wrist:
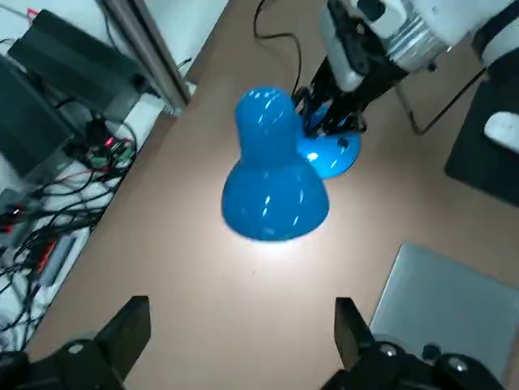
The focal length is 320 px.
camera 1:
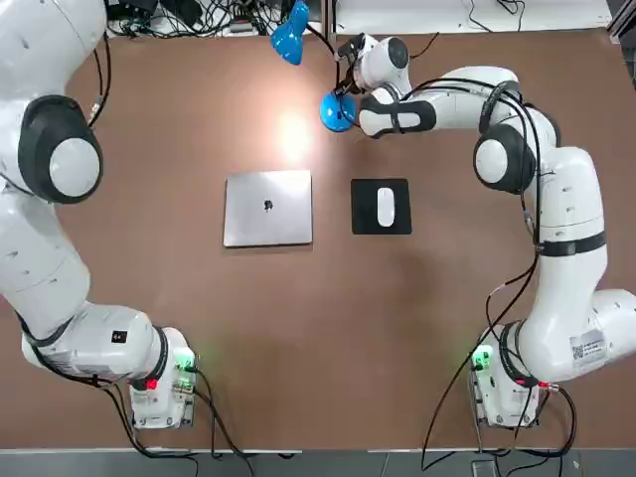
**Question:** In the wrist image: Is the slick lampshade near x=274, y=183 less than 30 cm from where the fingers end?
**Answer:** Yep

